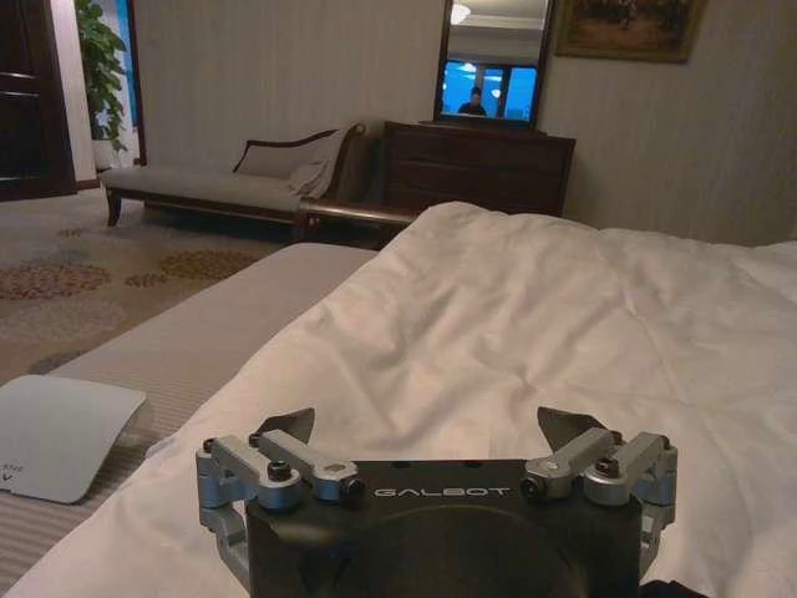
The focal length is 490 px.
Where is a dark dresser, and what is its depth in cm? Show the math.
Location: (511, 171)
Edges: (385, 166), (568, 173)
Span in the image = sqrt((568 - 385)^2 + (173 - 166)^2) = 183 px
Physical span ≈ 110.4 cm
Depth = focal length * physical span / span in the image = 490 * 110.4 / 183 = 295.6 cm
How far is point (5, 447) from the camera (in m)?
0.567
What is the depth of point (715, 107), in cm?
305.0
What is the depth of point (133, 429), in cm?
64.5
